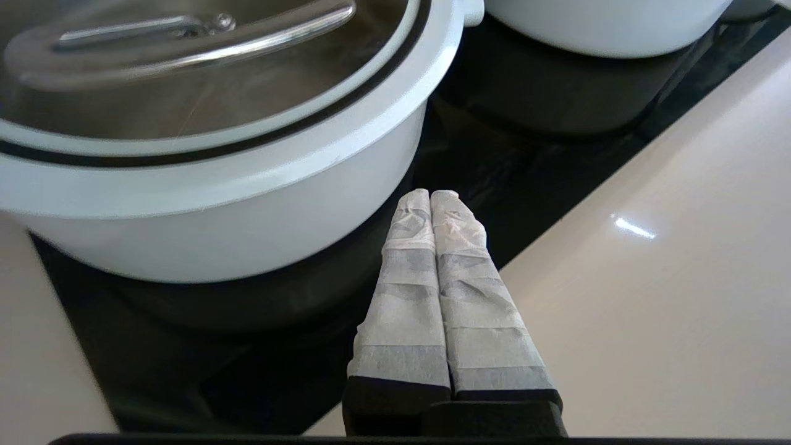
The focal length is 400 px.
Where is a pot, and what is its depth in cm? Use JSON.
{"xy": [608, 28], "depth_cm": 38.9}
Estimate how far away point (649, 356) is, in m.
0.286
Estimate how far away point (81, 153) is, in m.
0.171
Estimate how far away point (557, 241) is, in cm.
32.5
